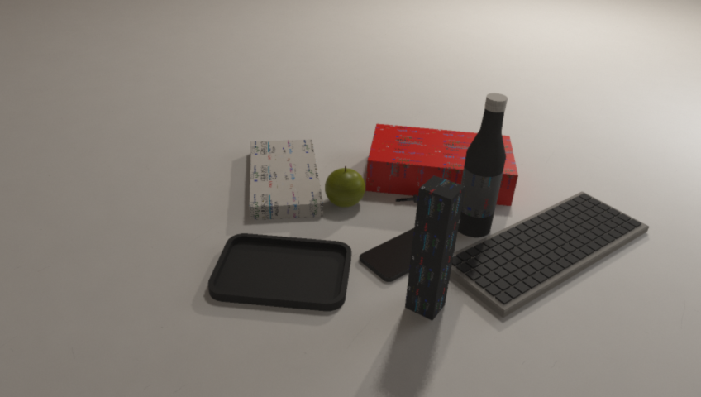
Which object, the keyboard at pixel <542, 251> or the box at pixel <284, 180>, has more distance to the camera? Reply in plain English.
Between the keyboard at pixel <542, 251> and the box at pixel <284, 180>, the greater distance from the camera belongs to the box.
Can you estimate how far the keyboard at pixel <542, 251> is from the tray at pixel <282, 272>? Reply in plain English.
The segment joining the tray at pixel <282, 272> and the keyboard at pixel <542, 251> has a length of 396 millimeters.
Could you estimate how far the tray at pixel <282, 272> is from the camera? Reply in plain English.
The z-distance from the camera to the tray at pixel <282, 272> is 803 millimeters.
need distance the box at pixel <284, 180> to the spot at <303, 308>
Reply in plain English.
The direct distance between the box at pixel <284, 180> and the spot at <303, 308> works out to 294 millimeters.
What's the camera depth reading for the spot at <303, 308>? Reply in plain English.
From the lens, the spot at <303, 308> is about 745 millimeters away.
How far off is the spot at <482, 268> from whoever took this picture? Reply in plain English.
The camera sees the spot at <482, 268> at a depth of 804 millimeters.
